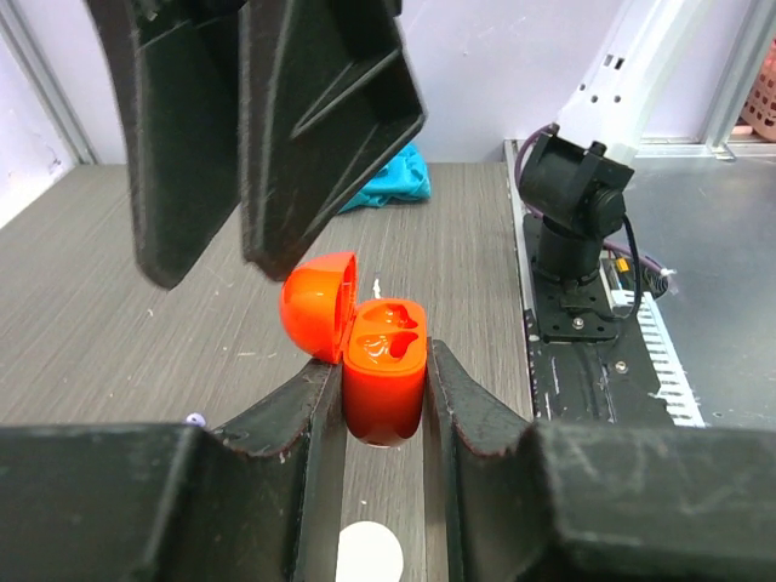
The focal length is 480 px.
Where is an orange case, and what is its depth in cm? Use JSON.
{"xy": [383, 412], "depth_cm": 11.2}
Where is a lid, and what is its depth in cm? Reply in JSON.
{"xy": [318, 303], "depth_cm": 11.0}
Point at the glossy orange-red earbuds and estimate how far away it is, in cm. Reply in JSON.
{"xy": [388, 340], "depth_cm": 12.3}
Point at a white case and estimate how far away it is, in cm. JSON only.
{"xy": [367, 558], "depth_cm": 30.6}
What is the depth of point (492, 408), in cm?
9.0
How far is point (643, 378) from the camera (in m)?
0.40
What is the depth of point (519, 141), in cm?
73.5
